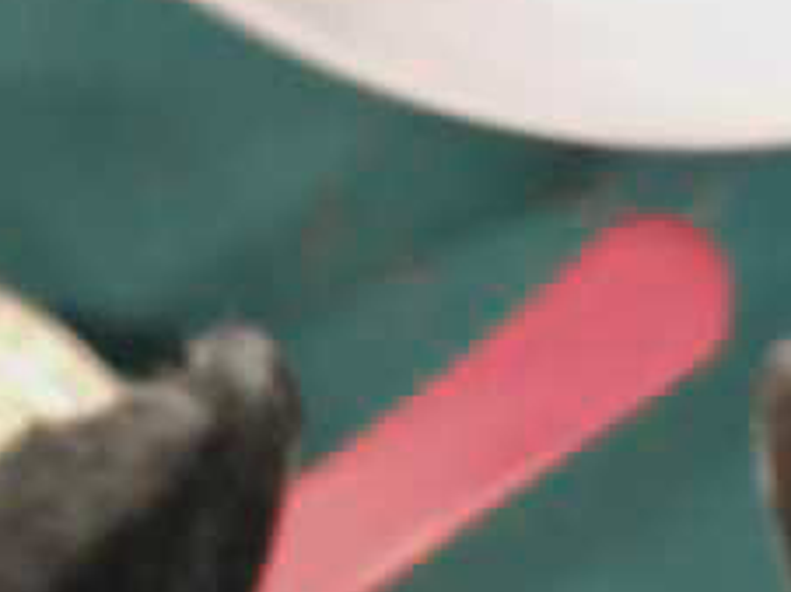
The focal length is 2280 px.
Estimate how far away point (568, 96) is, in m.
0.194
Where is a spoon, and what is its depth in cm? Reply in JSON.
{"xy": [481, 422], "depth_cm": 23.4}
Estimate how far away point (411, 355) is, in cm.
26.2
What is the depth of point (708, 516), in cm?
27.0
